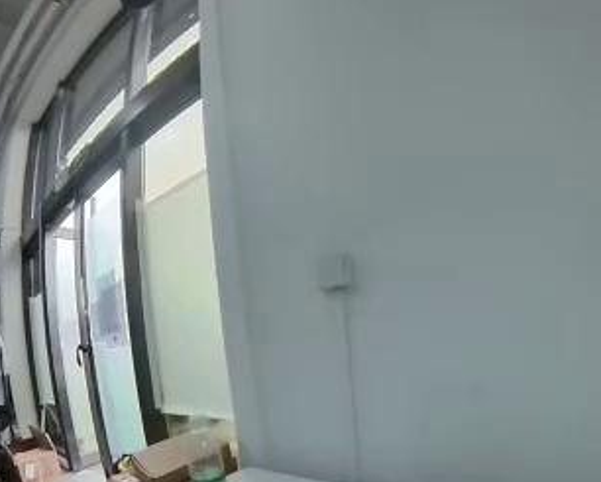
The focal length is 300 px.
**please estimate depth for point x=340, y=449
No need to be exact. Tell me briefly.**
Approximately 0.6 m.

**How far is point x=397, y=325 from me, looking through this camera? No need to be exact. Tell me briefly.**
Around 0.6 m.

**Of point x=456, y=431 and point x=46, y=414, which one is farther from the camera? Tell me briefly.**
The farther one is point x=46, y=414.

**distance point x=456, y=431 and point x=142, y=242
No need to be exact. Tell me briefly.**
About 1.8 m, straight-line.

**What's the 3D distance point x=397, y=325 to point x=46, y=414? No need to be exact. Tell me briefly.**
The distance is about 3.8 m.

